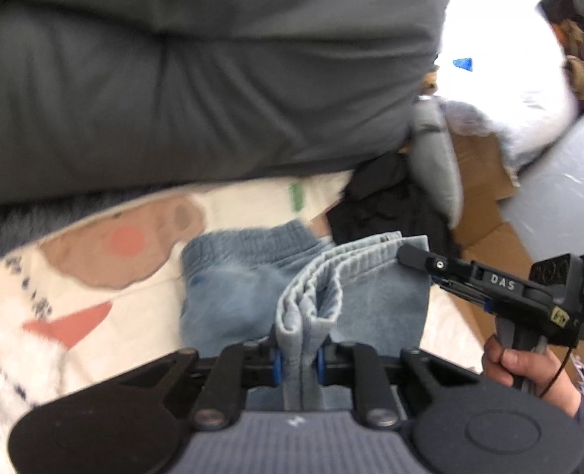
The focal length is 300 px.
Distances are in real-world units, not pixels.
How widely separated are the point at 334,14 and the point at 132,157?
0.903ft

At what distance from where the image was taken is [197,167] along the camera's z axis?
1.075ft

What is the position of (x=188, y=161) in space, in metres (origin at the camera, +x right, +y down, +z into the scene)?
(-0.119, -0.087, 0.311)

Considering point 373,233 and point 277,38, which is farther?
point 373,233

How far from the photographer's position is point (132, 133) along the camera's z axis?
0.25 metres

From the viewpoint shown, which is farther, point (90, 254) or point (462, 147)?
point (462, 147)

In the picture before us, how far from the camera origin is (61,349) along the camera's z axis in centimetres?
16.3

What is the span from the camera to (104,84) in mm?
202

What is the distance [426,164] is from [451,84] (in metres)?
0.31

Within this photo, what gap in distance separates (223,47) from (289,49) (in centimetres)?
7.5

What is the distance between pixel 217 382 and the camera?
0.07 metres

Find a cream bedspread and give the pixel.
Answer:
(259, 203)

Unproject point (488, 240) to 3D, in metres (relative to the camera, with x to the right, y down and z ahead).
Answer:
(0.475, 0.005, 0.591)

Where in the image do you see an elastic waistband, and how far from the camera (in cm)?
[245, 246], 28.4 cm

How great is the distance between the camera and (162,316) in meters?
0.25

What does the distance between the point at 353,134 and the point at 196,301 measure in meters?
0.33

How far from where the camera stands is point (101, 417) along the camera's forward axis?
48 mm

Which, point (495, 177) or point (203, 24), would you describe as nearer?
point (203, 24)

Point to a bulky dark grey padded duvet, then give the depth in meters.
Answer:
(203, 92), 0.266 meters

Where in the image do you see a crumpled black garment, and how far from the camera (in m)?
(382, 215), 0.458 m

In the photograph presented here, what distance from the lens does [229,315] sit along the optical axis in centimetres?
23.1
